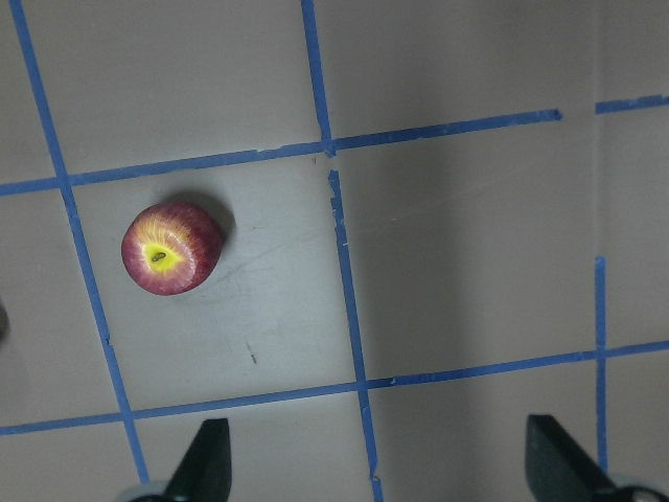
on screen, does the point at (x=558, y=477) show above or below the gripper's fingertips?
below
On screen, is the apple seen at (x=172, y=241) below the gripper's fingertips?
no
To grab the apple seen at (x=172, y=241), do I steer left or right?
left
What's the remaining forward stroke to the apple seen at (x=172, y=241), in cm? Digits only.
23.9
